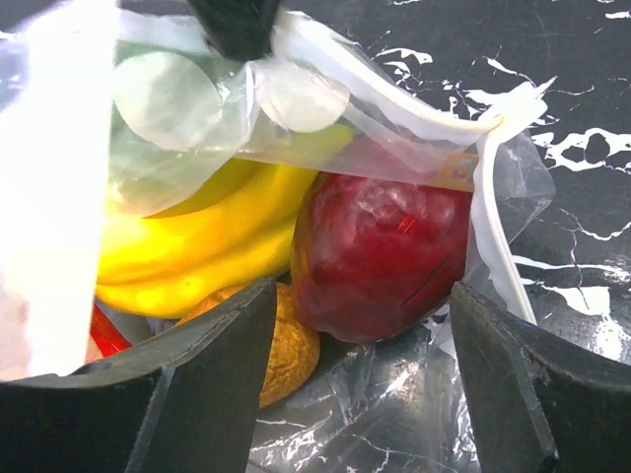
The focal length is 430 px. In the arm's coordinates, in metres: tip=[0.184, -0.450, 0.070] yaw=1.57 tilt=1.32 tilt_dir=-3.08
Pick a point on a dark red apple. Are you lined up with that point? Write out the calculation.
Dark red apple: pixel (381, 229)
Going straight down, the gripper lands at: (362, 291)
Gap right in the image ≈ 0.010 m
Gap up in the image ≈ 0.016 m
Image right, in the arm's axes = (cos(yaw), sin(yaw)) = (cos(1.57), sin(1.57)) = (0.001, 1.000)
Image up, in the arm's axes = (-sin(yaw), cos(yaw)) = (-1.000, 0.001)
Move = gap right * image right + gap up * image up = 0.010 * (0.001, 1.000) + 0.016 * (-1.000, 0.001) = (-0.016, 0.010) m
New position = tip + move = (0.184, -0.450) + (-0.016, 0.010) = (0.168, -0.440) m
Distance to move = sqrt((-0.016)^2 + 0.010^2) = 0.019 m
Lined up (within 0.02 m)? 0.019 < 0.02, so yes
